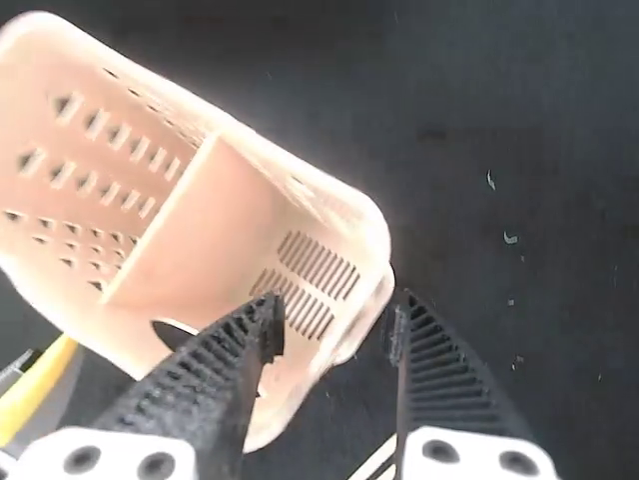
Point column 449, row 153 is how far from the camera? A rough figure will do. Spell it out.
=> twenty-seven centimetres
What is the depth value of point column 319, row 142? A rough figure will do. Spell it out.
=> twenty-nine centimetres
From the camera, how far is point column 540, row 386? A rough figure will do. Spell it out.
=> twenty-five centimetres
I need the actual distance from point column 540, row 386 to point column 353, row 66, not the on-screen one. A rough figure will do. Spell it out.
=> twenty-two centimetres
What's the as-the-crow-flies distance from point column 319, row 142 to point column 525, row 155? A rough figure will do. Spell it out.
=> twelve centimetres
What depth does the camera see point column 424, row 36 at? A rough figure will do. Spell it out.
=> twenty-eight centimetres
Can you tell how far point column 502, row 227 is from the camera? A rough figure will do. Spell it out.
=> twenty-six centimetres
